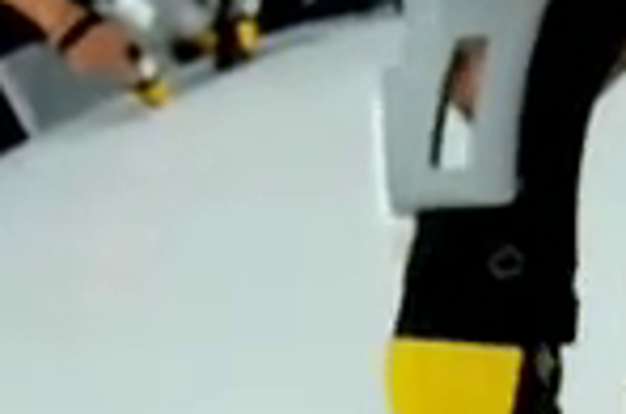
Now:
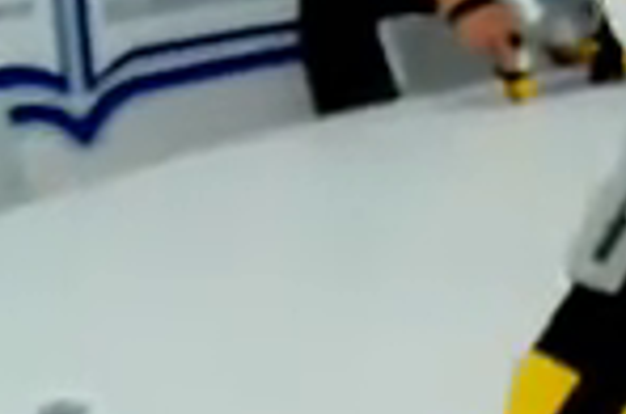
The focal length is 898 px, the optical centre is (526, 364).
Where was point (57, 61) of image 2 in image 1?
out of view
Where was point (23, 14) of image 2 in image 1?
out of view
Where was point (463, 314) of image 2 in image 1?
[93, 379]
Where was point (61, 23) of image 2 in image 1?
out of view
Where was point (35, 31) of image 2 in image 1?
out of view
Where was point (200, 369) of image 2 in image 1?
out of view
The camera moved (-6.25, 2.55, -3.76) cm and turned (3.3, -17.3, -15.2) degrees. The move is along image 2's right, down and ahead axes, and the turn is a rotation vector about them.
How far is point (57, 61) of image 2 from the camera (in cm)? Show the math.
In image 1: out of view, so can't triangulate
Estimated depth ≈ 199.1 cm
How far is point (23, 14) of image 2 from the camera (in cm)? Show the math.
In image 1: out of view, so can't triangulate
Estimated depth ≈ 186.5 cm
